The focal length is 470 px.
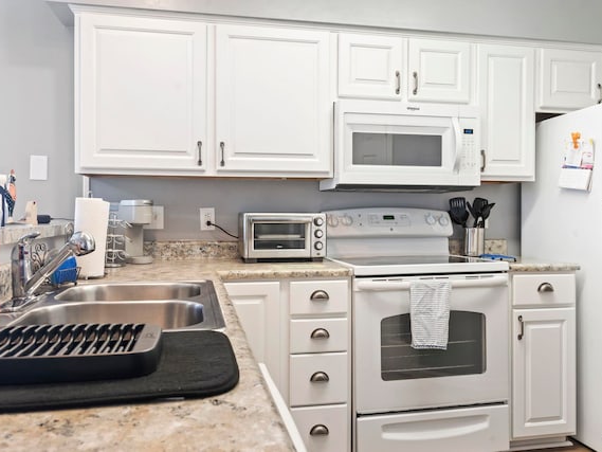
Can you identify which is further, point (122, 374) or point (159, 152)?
point (159, 152)

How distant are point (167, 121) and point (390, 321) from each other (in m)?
1.36

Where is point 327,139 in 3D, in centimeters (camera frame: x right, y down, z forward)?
(13, -43, 234)

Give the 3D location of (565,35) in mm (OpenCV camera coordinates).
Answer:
(1499, -1079, 2678)

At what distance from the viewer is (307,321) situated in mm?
2027

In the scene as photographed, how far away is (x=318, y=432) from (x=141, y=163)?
4.66 ft

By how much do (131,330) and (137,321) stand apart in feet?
1.85

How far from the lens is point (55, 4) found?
2128 millimetres

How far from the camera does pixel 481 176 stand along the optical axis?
2.51 m

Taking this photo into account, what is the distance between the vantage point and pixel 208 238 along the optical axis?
2541mm

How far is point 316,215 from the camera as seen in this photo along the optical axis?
2324mm

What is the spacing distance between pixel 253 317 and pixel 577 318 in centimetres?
161

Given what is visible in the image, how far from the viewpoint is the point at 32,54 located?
7.73ft

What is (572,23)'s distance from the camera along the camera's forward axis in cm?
270

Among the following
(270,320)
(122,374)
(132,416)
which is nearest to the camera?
(132,416)

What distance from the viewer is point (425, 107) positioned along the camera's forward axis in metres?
2.38

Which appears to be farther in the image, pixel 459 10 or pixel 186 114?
pixel 459 10

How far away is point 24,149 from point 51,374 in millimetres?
2089

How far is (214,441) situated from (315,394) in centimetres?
161

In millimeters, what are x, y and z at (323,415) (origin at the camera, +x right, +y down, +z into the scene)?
(95, 803, 2013)

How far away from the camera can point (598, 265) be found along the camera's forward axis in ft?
7.26

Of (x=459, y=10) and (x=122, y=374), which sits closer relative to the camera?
(x=122, y=374)

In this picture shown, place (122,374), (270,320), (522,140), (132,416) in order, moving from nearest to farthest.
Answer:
1. (132,416)
2. (122,374)
3. (270,320)
4. (522,140)
